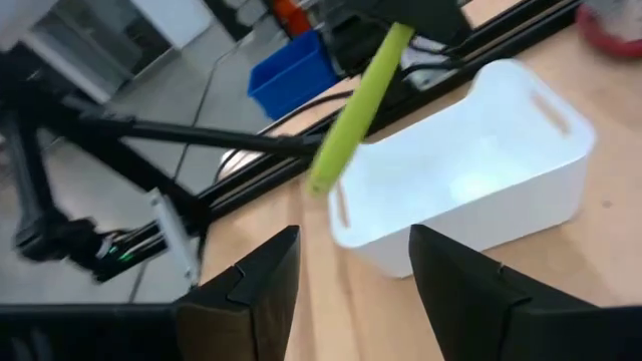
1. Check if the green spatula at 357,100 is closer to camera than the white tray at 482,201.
Yep
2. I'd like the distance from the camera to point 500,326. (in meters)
Around 0.061 metres
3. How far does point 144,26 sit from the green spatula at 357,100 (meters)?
Around 5.222 metres
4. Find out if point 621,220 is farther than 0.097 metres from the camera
Yep
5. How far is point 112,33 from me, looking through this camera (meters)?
Around 4.322 metres
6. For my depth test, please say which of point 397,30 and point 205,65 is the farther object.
Point 205,65
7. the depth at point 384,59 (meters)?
Around 0.163 metres
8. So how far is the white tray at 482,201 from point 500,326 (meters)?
Around 0.178 metres
